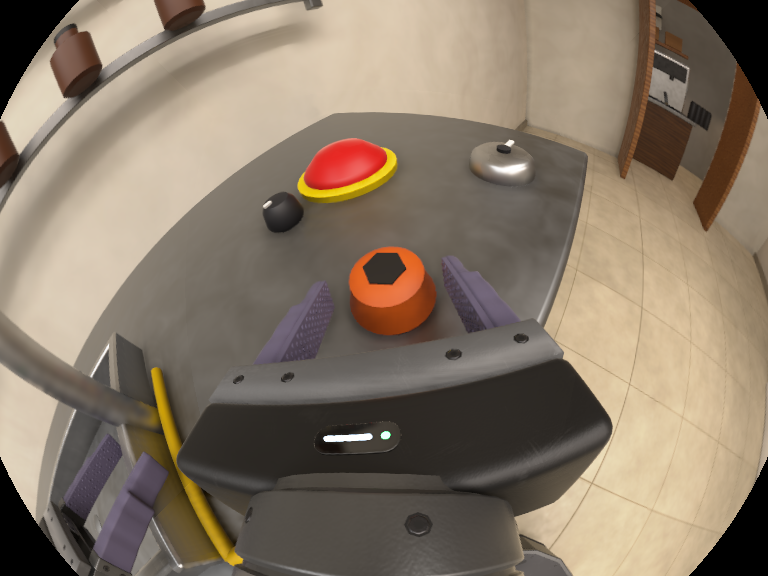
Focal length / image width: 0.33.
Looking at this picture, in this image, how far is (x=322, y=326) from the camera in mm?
159

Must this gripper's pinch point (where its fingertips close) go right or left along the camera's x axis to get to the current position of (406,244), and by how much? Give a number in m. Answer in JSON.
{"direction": "right", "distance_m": 0.021}

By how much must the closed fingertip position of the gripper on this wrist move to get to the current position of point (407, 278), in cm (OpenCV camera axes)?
(1.5, -0.3, -1.4)

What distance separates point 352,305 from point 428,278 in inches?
2.45

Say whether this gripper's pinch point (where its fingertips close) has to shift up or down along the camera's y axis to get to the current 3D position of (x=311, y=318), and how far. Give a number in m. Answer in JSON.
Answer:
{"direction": "down", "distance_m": 0.021}

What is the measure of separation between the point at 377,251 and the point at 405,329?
63mm

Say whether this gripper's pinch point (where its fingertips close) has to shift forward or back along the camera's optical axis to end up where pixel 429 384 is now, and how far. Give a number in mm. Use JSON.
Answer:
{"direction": "back", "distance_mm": 127}

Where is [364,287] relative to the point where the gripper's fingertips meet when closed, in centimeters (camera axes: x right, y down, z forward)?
(-1.5, 0.3, -1.1)

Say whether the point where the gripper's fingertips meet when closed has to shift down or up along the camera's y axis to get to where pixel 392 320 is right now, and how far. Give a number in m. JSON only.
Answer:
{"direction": "down", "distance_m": 0.026}

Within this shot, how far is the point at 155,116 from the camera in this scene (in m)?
0.312

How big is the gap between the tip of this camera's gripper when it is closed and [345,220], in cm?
13.2

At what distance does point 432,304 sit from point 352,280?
0.063m

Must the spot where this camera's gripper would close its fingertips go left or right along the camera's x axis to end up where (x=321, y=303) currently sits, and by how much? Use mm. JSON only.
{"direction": "left", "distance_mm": 43}

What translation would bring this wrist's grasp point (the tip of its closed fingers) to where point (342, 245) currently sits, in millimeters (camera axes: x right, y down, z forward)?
(-45, -41, 74)

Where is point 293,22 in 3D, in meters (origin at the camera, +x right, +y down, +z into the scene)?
(-0.260, -0.763, 0.401)

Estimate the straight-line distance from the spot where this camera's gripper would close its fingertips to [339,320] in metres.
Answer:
0.053

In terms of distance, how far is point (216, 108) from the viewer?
424 mm

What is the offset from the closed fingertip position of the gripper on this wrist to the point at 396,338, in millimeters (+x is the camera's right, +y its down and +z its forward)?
(8, 41, 2)

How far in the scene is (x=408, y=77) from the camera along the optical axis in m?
0.831

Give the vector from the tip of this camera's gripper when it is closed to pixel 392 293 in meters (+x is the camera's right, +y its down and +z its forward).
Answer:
(0.004, 0.007, -0.018)
